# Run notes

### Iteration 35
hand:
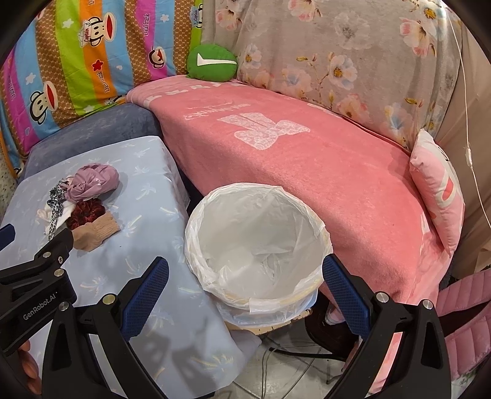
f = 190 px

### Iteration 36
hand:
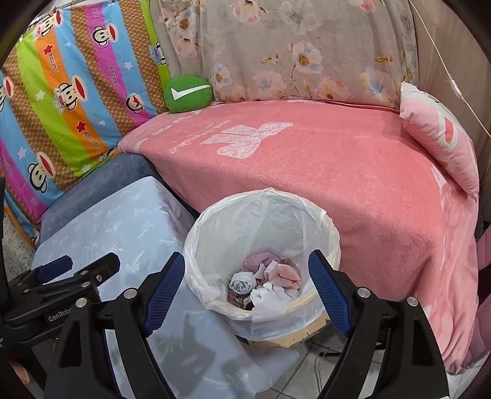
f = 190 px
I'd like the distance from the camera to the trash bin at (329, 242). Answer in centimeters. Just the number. 25.5
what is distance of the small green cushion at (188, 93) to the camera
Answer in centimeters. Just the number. 106.0
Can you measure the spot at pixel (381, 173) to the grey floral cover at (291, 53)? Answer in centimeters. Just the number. 73.5
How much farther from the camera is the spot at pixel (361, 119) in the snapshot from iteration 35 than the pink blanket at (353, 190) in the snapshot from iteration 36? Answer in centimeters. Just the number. 42.3
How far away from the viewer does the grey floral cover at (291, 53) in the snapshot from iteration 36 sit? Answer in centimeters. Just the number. 65.2
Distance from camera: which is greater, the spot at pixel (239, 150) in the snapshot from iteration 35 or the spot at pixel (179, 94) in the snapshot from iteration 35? spot at pixel (179, 94) in the snapshot from iteration 35
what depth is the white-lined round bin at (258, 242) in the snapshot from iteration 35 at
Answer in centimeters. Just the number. 48.6
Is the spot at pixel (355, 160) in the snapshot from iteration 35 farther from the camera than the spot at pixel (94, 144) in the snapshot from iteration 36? No
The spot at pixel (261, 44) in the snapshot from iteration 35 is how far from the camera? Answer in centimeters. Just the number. 79.3
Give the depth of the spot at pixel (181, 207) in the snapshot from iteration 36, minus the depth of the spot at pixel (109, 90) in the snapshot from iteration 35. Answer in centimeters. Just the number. -10.2
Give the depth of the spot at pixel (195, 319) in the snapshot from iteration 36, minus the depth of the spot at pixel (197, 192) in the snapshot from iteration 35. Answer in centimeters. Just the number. -45.3
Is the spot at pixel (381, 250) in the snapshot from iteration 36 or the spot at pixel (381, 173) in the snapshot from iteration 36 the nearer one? spot at pixel (381, 250) in the snapshot from iteration 36
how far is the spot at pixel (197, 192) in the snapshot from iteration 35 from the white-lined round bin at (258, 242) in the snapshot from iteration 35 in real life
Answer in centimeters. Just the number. 30.9
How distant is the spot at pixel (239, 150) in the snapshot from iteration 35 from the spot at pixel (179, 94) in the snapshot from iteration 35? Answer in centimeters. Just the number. 56.0
